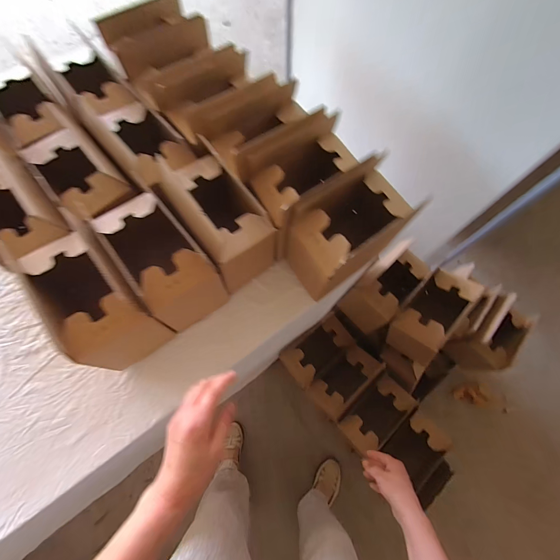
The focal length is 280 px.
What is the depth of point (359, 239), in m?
0.511
